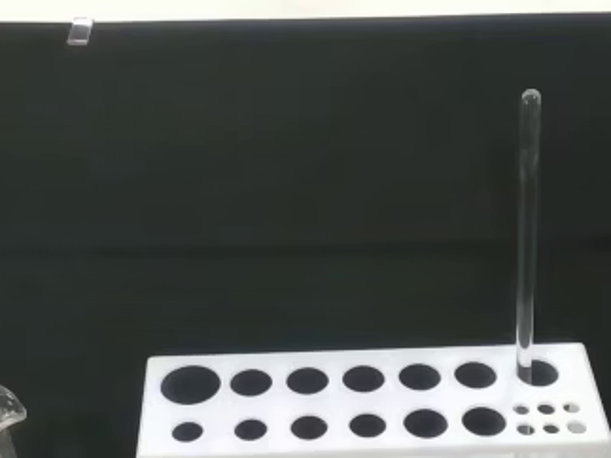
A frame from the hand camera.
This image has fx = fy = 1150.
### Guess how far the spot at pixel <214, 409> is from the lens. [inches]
approx. 22.3 inches

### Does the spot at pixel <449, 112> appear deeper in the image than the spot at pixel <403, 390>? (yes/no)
yes

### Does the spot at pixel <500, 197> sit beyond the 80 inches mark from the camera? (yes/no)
no

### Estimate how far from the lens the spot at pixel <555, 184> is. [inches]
approx. 34.1 inches

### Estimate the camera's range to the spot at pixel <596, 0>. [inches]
approx. 100.5 inches

